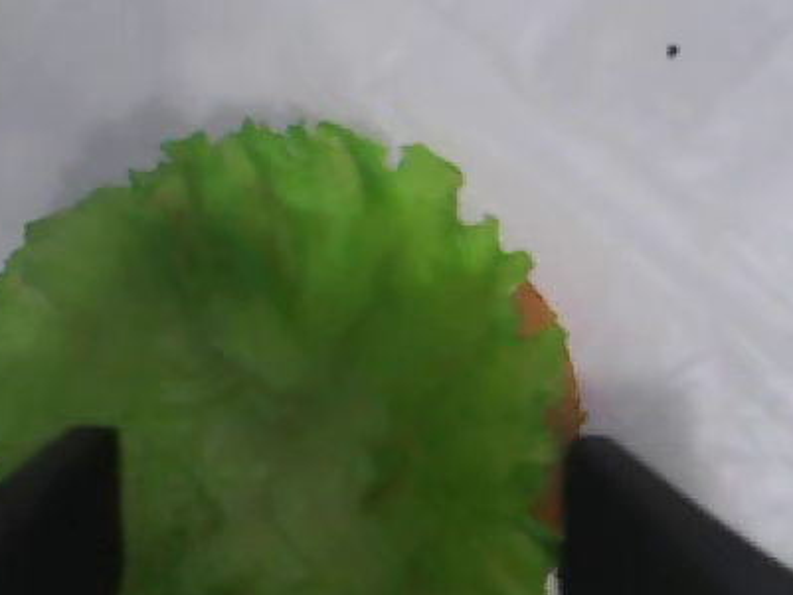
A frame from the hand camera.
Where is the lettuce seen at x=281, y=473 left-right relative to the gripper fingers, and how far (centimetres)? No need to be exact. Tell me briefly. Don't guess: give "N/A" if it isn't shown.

Best guess: 1 cm to the left.

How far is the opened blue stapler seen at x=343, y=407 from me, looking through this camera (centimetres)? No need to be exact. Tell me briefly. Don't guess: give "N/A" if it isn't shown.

N/A

